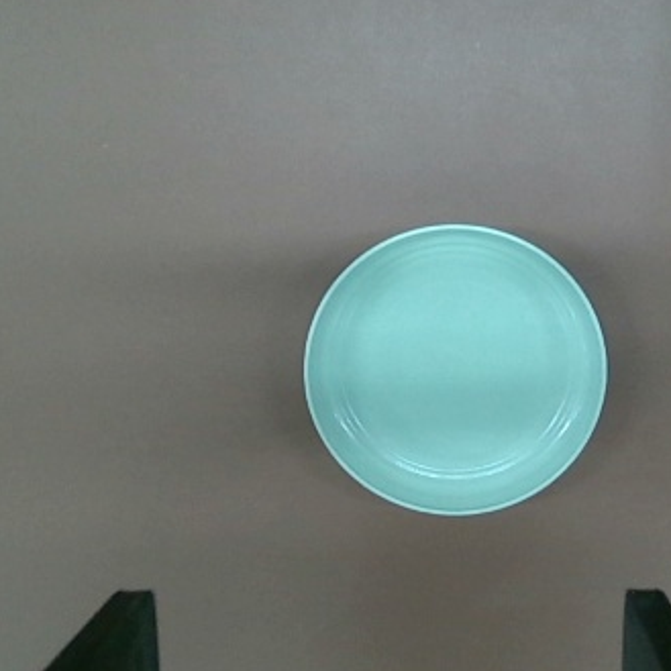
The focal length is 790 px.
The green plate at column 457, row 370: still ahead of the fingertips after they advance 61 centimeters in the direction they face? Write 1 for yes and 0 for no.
0
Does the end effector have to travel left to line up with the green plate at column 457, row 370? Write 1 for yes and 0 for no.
0
